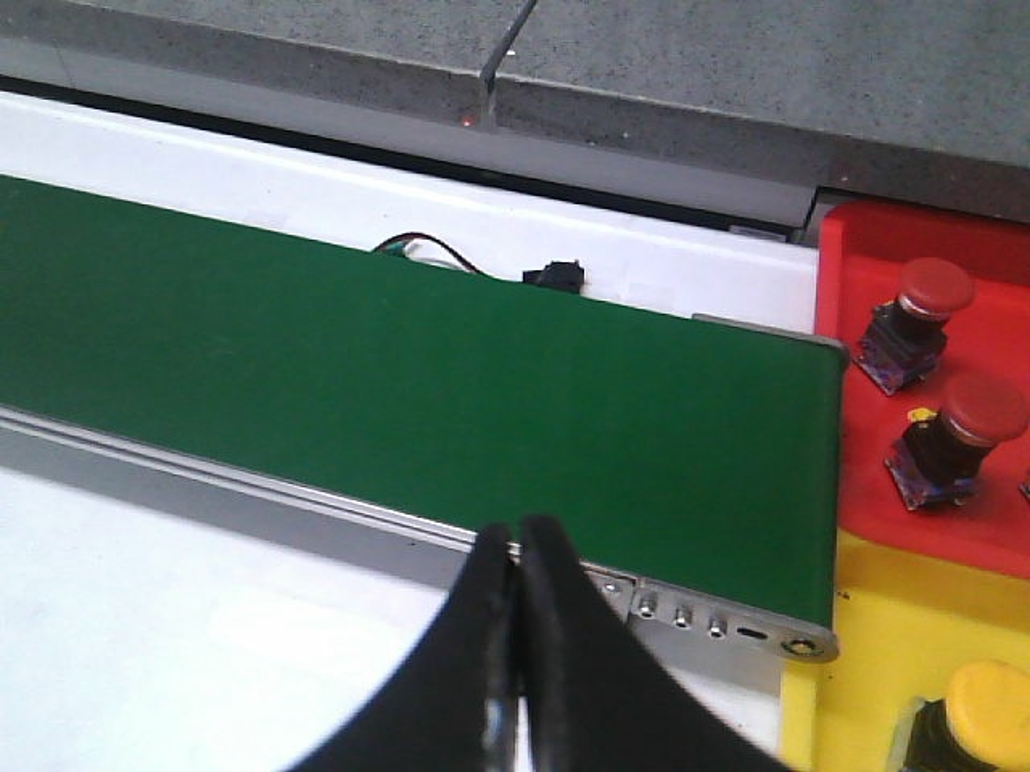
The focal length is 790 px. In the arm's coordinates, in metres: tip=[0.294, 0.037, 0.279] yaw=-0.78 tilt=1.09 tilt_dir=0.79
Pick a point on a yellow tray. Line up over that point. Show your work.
Yellow tray: at (913, 615)
Going straight down, the gripper lands: below the picture
Error right in the picture ≈ 0.182 m
Error up in the picture ≈ 0.111 m
Picture right, in the arm's axes = (cos(yaw), sin(yaw)) = (cos(-0.78), sin(-0.78)) = (0.711, -0.703)
Picture up, in the arm's axes = (-sin(yaw), cos(yaw)) = (0.703, 0.711)
Move = error right × picture right + error up × picture up = 0.182 × (0.711, -0.703) + 0.111 × (0.703, 0.711) = (0.207, -0.049) m
New position = tip + move = (0.294, 0.037) + (0.207, -0.049) = (0.501, -0.012) m
Distance to move = √(0.207² + (-0.049)²) = 0.213 m
Lined up already (within 0.02 m)? 0.213 ≥ 0.02, so no
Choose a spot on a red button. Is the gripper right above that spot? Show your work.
Red button: at (939, 288)
Going straight down, the gripper lands: below the picture
Error right in the picture ≈ 0.214 m
Error up in the picture ≈ 0.250 m
Picture right, in the arm's axes = (cos(yaw), sin(yaw)) = (cos(-0.78), sin(-0.78)) = (0.711, -0.703)
Picture up, in the arm's axes = (-sin(yaw), cos(yaw)) = (0.703, 0.711)
Move = error right × picture right + error up × picture up = 0.214 × (0.711, -0.703) + 0.250 × (0.703, 0.711) = (0.328, 0.027) m
New position = tip + move = (0.294, 0.037) + (0.328, 0.027) = (0.622, 0.064) m
Distance to move = √(0.328² + 0.027²) = 0.329 m
Lined up (within 0.02 m)? 0.329 ≥ 0.02, so no
